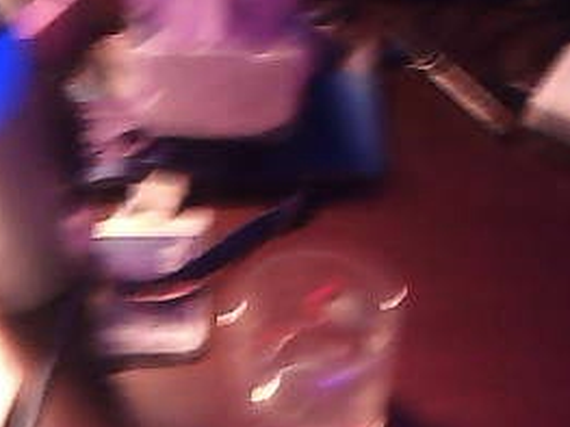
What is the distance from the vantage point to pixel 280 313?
485mm

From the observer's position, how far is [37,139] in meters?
0.513

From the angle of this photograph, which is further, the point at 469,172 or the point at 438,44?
the point at 438,44

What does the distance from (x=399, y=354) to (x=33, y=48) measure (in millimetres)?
332

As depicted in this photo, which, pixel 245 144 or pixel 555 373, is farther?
pixel 245 144

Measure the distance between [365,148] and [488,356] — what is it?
0.181 metres

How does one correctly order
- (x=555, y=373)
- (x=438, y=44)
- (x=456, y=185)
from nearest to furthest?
(x=555, y=373) < (x=456, y=185) < (x=438, y=44)

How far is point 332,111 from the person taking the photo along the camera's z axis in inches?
26.99

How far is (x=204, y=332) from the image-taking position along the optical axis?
0.565 meters

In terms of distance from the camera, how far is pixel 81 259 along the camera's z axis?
598mm

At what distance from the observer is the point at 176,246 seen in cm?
60.7

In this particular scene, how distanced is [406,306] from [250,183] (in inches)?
5.32

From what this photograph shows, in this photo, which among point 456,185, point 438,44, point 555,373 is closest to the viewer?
point 555,373

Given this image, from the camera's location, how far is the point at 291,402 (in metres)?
0.463

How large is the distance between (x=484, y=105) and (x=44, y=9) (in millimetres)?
315

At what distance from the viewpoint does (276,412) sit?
470mm

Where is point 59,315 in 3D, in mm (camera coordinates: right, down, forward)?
(-130, 59, 576)

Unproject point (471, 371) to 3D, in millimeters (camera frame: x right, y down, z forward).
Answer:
(105, 89, 545)

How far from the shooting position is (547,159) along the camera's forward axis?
66.6cm

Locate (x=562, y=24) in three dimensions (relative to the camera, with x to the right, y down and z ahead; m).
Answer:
(0.216, -0.146, 0.768)

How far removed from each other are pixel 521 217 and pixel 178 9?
0.827 feet

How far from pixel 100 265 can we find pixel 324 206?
0.145m

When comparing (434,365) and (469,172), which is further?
(469,172)
